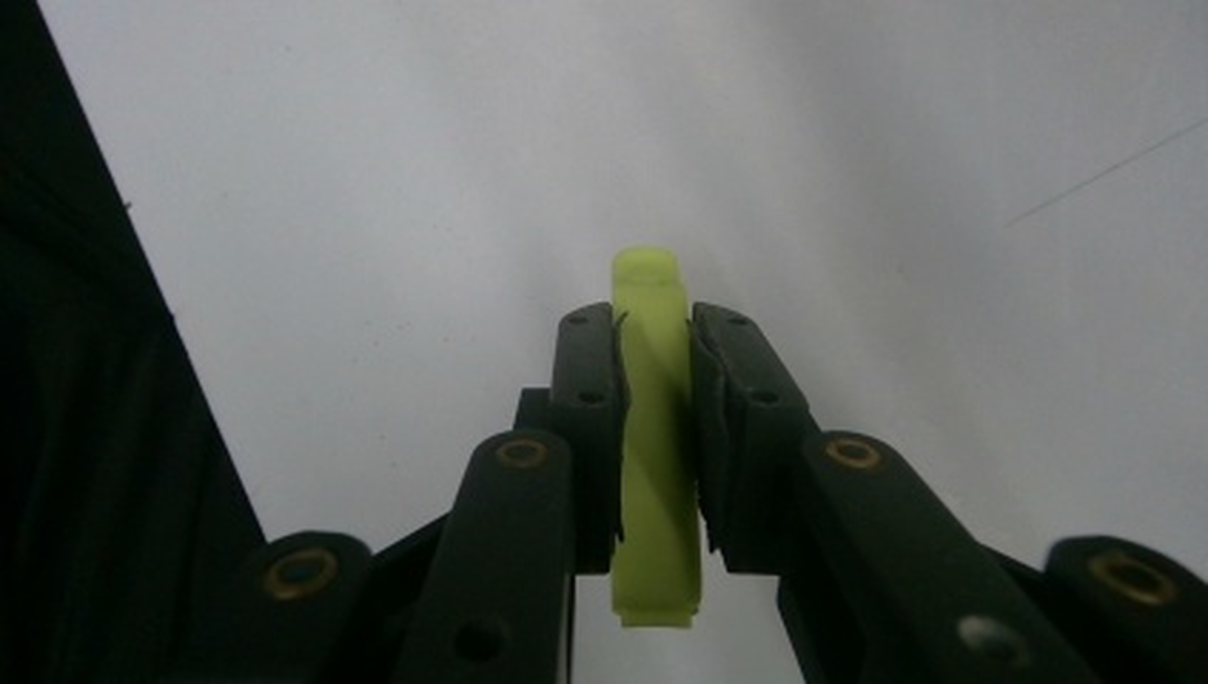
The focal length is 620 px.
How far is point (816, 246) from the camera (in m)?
0.162
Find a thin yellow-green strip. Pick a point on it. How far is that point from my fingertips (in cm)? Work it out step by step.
Where the fingertips would meet: at (651, 377), depth ≈ 11.2 cm
Thin yellow-green strip: at (656, 428), depth ≈ 9.6 cm
Forward = object depth - fingertip depth = 9.6 - 11.2 = -1.6 cm
Right of the fingertips ≈ 0.0 cm
Down from the fingertips ≈ 0.7 cm
Distance = sqrt(forward^2 + right^2 + down^2) = sqrt((-1.6)^2 + 0.0^2 + 0.7^2) = 1.7 cm
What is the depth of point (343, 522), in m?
0.168
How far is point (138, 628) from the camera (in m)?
0.238
